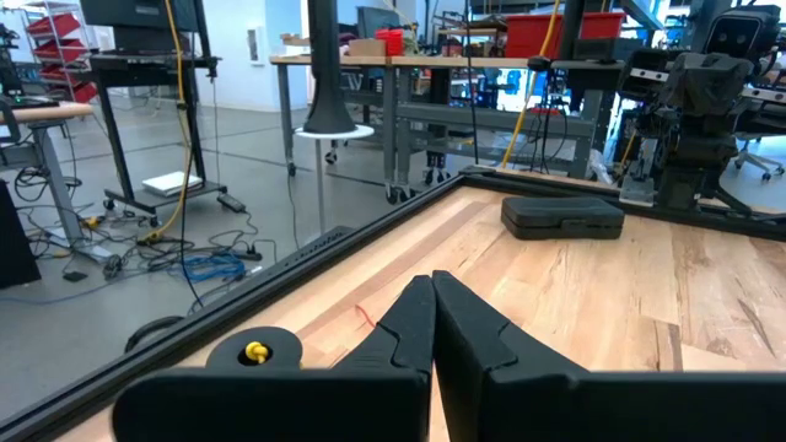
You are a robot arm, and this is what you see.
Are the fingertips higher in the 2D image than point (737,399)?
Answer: Yes.
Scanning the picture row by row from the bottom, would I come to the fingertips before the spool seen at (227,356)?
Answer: No.
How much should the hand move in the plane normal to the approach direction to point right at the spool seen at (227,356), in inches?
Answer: Move the gripper 5.2 inches left and 5.2 inches down.
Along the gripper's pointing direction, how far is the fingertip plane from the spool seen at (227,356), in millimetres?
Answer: About 139 millimetres along the axis.
